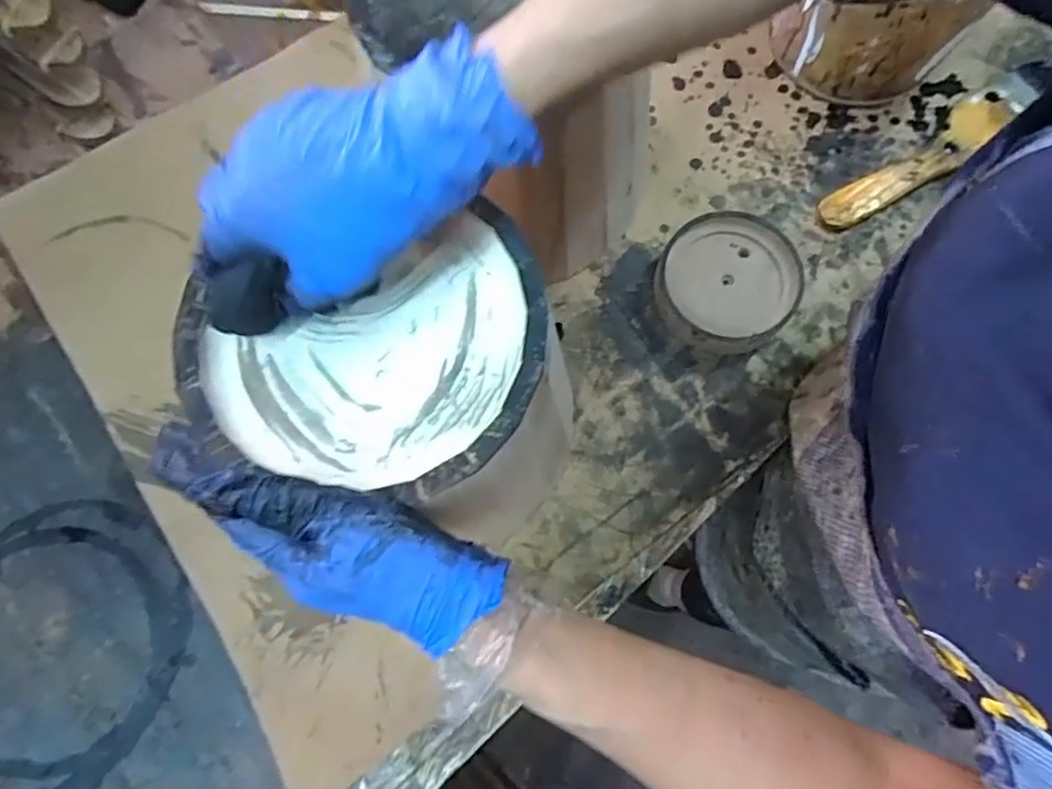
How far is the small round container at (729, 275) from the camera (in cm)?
50.7
